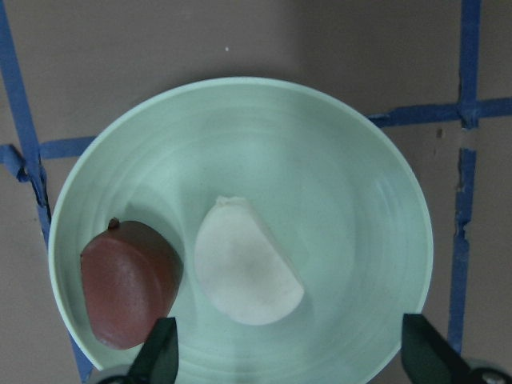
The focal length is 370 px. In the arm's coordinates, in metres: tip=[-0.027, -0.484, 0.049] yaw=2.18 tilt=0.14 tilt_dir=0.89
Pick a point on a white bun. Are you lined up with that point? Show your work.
White bun: pixel (247, 271)
Going straight down, the gripper lands at: (281, 295)
Gap right in the picture ≈ -0.017 m
Gap up in the picture ≈ 0.013 m
Picture right, in the arm's axes = (cos(yaw), sin(yaw)) = (cos(2.18), sin(2.18)) = (-0.572, 0.820)
Picture up, in the arm's axes = (-sin(yaw), cos(yaw)) = (-0.820, -0.572)
Move = gap right × picture right + gap up × picture up = -0.017 × (-0.572, 0.820) + 0.013 × (-0.820, -0.572) = (-0.001, -0.021) m
Goal = tip + move = (-0.027, -0.484) + (-0.001, -0.021) = (-0.028, -0.505) m
Length of the move = √((-0.001)² + (-0.021)²) = 0.021 m
Lined up (within 0.02 m)? 0.021 ≥ 0.02, so no
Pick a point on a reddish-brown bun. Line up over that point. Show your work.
Reddish-brown bun: pixel (128, 293)
Going straight down, the gripper lands at: (281, 295)
Gap right in the picture ≈ -0.074 m
Gap up in the picture ≈ 0.006 m
Picture right, in the arm's axes = (cos(yaw), sin(yaw)) = (cos(2.18), sin(2.18)) = (-0.572, 0.820)
Picture up, in the arm's axes = (-sin(yaw), cos(yaw)) = (-0.820, -0.572)
Move = gap right × picture right + gap up × picture up = -0.074 × (-0.572, 0.820) + 0.006 × (-0.820, -0.572) = (0.037, -0.064) m
Goal = tip + move = (-0.027, -0.484) + (0.037, -0.064) = (0.010, -0.548) m
Length of the move = √(0.037² + (-0.064)²) = 0.074 m
Already lined up (within 0.02 m)? 0.074 ≥ 0.02, so no
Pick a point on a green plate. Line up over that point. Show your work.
Green plate: pixel (353, 176)
Going straight down, the gripper lands at: (281, 295)
Gap right in the picture ≈ 0.041 m
Gap up in the picture ≈ 0.054 m
Picture right, in the arm's axes = (cos(yaw), sin(yaw)) = (cos(2.18), sin(2.18)) = (-0.572, 0.820)
Picture up, in the arm's axes = (-sin(yaw), cos(yaw)) = (-0.820, -0.572)
Move = gap right × picture right + gap up × picture up = 0.041 × (-0.572, 0.820) + 0.054 × (-0.820, -0.572) = (-0.068, 0.003) m
Goal = tip + move = (-0.027, -0.484) + (-0.068, 0.003) = (-0.095, -0.481) m
Length of the move = √((-0.068)² + 0.003²) = 0.068 m
Already lined up (within 0.02 m)? 0.068 ≥ 0.02, so no
